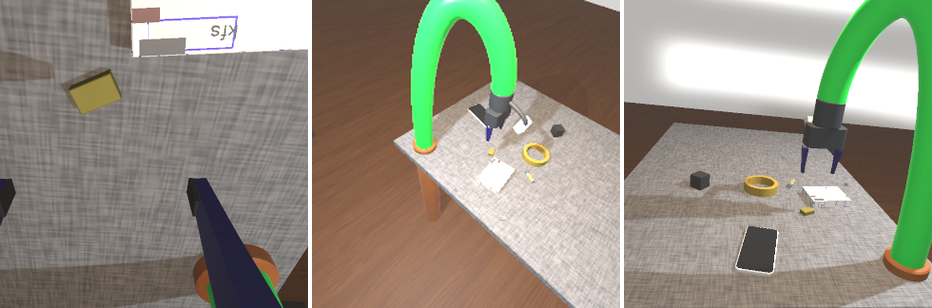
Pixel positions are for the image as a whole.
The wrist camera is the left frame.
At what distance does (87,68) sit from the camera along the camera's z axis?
0.683ft

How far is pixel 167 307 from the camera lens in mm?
386

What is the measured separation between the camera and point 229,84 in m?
0.23

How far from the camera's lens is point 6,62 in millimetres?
200

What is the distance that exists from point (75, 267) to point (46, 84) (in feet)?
0.70

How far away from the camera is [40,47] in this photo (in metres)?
0.20

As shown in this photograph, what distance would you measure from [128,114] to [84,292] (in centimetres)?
24.3

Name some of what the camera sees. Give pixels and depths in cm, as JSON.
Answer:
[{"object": "block", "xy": [95, 91], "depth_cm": 20.7}]

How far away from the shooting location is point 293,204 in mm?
299

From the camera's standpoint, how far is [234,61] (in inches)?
8.51

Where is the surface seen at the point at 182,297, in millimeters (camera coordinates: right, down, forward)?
(35, 178, 375)

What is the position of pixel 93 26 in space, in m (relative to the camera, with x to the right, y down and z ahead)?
(-0.040, -0.084, 0.193)

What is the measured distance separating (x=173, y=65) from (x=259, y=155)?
0.11 meters

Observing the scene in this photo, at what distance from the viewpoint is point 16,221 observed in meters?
0.28

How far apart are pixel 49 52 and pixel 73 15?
0.03m
